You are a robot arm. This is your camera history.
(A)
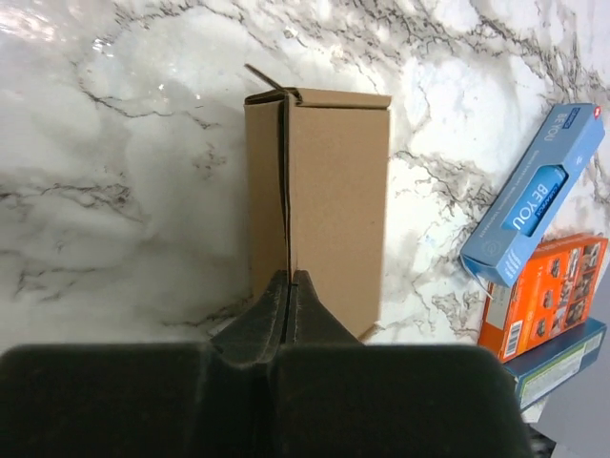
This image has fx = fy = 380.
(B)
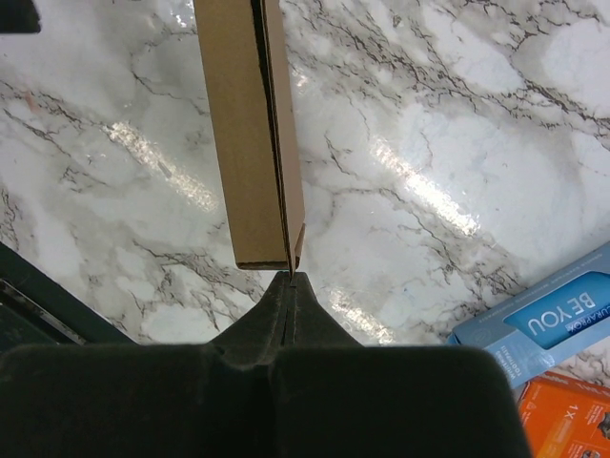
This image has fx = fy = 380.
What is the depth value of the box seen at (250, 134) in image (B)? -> 14.2cm
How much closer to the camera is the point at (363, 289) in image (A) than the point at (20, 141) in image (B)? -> 5.2cm
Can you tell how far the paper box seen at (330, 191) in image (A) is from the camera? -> 14.8cm
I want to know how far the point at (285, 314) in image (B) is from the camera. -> 9.9cm
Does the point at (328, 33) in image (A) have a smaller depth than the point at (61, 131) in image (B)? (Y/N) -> Y
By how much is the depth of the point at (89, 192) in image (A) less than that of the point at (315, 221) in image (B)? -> 9.4cm
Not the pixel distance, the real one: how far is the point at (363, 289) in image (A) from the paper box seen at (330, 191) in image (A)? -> 6.1cm
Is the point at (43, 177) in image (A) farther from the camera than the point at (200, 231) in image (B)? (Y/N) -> N
